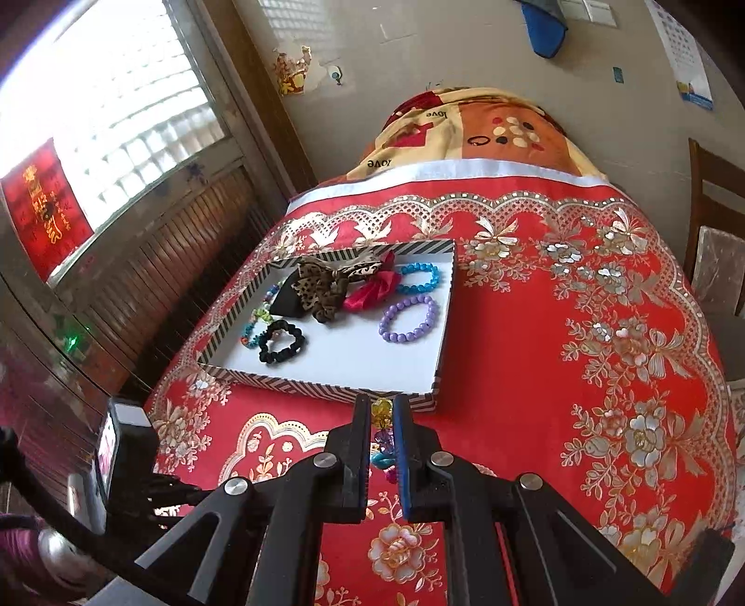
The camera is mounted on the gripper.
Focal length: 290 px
The physical width of the black scrunchie near (267, 356) comes out to 0.062 m.
The distance between the lens and the black scrunchie near (267, 356) is 0.346 m.
The distance between the lens and the leopard-print bow is 0.389 m.
